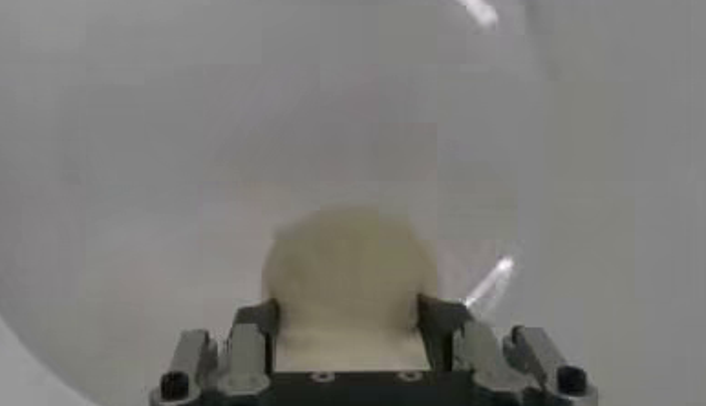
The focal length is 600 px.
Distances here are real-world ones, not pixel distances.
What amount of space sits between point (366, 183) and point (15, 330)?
0.193 metres

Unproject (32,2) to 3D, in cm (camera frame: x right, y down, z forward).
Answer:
(-14.8, -9.2, 26.5)

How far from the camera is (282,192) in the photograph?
0.329m

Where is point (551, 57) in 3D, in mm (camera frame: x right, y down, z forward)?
(123, -90, 376)

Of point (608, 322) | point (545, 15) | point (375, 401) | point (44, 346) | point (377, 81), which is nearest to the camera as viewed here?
point (375, 401)

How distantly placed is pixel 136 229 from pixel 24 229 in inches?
2.04

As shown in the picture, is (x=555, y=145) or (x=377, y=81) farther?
(x=555, y=145)

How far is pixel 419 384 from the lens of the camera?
0.535ft

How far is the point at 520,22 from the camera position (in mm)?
340

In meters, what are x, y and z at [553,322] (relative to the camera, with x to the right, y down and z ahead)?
(0.129, 0.077, 0.398)

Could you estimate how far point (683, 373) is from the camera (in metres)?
0.440

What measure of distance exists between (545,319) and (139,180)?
0.866 ft

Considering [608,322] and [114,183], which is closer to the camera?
[114,183]

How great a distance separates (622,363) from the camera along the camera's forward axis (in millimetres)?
421

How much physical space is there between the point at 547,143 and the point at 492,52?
72 millimetres

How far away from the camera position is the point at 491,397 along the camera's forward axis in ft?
0.505

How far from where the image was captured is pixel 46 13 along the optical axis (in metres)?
0.271

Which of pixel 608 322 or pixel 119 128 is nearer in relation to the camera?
pixel 119 128

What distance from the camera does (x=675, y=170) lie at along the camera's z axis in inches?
16.41

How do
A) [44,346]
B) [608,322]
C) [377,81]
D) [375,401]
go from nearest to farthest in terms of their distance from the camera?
[375,401] → [44,346] → [377,81] → [608,322]

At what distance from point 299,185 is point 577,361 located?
22.4 cm

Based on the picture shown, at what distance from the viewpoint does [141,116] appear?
300mm

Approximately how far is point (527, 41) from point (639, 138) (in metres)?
0.118
